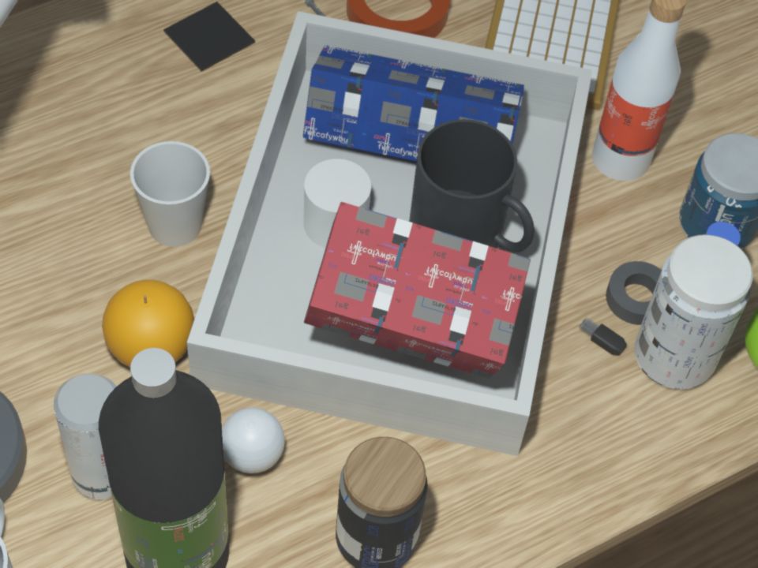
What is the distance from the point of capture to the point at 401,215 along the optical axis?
1505mm

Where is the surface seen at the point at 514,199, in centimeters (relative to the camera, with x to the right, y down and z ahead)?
(12.3, -7.7, 140.3)

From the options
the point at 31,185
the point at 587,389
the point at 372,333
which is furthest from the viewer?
the point at 31,185

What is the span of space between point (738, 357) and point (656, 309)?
5.39 inches

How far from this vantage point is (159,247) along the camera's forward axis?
1.47 m

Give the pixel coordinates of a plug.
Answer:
(604, 337)

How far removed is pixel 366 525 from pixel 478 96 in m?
0.46

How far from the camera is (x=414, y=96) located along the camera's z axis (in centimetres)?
147.4

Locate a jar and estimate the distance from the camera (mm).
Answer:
(380, 503), 1200 mm

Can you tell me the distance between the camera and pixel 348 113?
4.901 feet

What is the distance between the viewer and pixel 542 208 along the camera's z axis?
1519 mm

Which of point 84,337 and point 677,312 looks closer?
point 677,312

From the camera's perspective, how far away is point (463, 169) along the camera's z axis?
149.2 centimetres

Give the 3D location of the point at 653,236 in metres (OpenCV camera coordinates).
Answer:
(0.269, -0.047, 1.512)

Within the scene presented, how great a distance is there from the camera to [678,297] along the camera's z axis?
1314 mm

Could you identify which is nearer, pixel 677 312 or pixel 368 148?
pixel 677 312

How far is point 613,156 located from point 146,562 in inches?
24.39

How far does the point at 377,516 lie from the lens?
47.68 inches

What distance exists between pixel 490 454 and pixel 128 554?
33.4 centimetres
